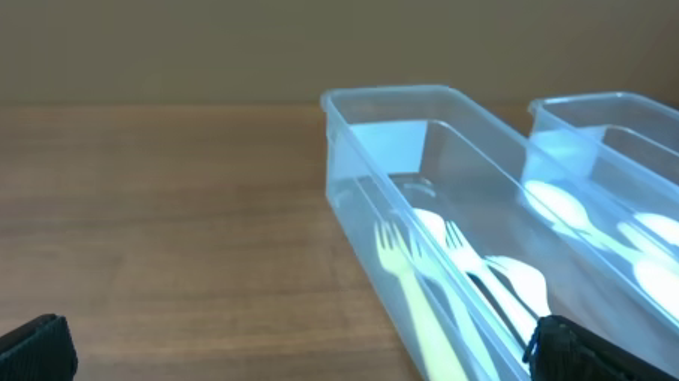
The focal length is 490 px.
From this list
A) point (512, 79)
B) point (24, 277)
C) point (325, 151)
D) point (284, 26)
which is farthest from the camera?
point (512, 79)

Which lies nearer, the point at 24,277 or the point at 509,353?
the point at 509,353

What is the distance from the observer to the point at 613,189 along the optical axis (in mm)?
480

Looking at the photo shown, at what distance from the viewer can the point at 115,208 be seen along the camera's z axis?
0.412 m

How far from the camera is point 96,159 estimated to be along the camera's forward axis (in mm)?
473

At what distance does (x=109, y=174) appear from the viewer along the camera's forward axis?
455 mm

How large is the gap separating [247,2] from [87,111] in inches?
9.15

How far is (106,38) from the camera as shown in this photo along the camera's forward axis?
537 mm

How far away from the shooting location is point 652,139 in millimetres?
459

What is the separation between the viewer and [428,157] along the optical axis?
1.589 ft

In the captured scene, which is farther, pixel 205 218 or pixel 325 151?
pixel 325 151

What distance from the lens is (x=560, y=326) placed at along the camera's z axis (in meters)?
0.090

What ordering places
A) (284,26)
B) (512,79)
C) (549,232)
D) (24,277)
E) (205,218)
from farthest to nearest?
(512,79) → (284,26) → (549,232) → (205,218) → (24,277)

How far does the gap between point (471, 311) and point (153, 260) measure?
0.242 metres

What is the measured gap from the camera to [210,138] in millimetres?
532

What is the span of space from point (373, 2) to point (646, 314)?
41.9 centimetres

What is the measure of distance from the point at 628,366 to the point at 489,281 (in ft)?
1.029

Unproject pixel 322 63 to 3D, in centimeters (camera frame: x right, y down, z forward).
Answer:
(-2.3, -16.1, 61.0)

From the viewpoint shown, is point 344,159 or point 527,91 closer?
point 344,159

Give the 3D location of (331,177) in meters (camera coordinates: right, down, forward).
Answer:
(-0.008, -0.012, 0.436)

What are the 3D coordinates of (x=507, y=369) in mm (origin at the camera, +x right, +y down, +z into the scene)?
(71, 77, 216)

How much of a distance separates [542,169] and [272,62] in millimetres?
346

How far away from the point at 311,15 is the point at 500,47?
0.842ft
